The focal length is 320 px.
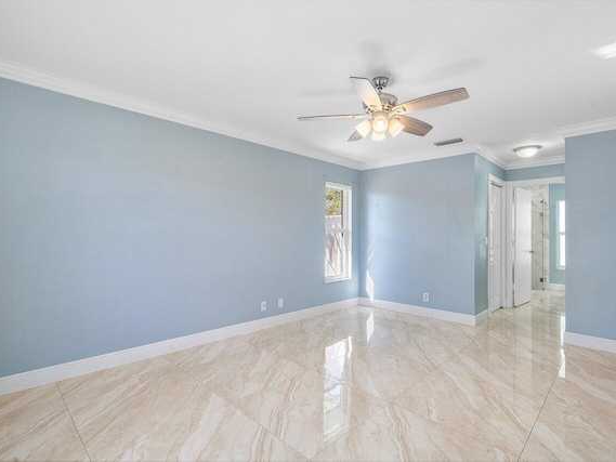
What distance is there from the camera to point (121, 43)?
227cm

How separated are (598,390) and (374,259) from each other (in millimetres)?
3364

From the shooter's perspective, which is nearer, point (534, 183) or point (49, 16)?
point (49, 16)

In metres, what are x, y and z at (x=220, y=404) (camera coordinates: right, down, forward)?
(-0.66, 1.31, 2.43)

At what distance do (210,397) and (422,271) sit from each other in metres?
3.58

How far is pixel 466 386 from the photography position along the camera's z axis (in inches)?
103

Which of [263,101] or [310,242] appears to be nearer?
[263,101]

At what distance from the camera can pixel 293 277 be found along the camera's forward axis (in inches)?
182

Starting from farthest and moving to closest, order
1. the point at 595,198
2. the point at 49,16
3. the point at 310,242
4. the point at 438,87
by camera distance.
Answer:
the point at 310,242, the point at 595,198, the point at 438,87, the point at 49,16

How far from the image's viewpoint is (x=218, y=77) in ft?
8.84

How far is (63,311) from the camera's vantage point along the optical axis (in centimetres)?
281

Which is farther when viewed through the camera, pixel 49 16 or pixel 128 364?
pixel 128 364

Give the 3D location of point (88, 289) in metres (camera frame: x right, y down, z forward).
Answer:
(-1.96, 0.52, 2.93)

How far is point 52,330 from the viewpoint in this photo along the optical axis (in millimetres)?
2770

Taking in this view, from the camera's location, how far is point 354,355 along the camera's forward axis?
3.34m

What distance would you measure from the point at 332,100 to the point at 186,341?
2971 mm

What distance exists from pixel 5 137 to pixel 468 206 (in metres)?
5.07

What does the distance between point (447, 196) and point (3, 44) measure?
4.93 meters

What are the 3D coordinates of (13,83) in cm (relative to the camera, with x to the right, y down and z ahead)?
(-235, -118, 265)

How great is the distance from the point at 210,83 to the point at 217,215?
59.2 inches

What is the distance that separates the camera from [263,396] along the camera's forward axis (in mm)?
2522

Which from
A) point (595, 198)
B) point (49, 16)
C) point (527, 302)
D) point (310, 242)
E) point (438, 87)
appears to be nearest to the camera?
point (49, 16)

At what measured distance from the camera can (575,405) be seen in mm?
2305
